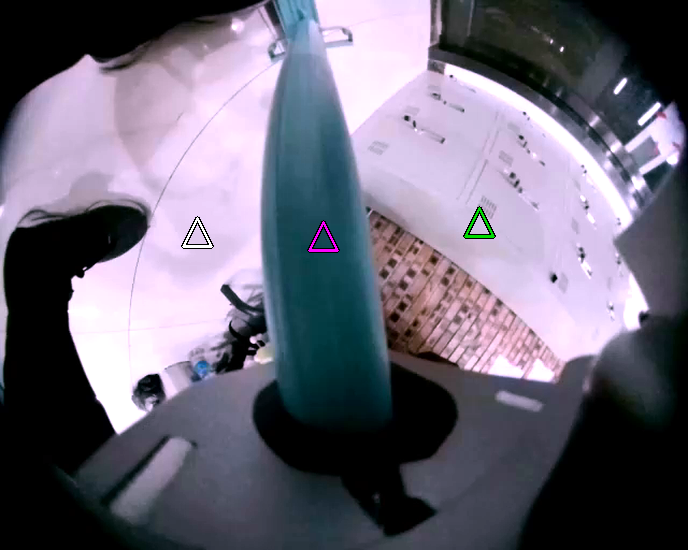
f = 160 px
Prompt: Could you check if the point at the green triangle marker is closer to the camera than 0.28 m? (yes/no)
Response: No.

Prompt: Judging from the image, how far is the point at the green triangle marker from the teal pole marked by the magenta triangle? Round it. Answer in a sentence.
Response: The real-world distance between the point at the green triangle marker and the teal pole marked by the magenta triangle is approximately 0.56 m.

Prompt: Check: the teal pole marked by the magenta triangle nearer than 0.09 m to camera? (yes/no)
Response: Yes.

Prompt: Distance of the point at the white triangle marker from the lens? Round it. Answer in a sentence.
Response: In this image, the depth of the point at the white triangle marker is roughly 0.31 m.

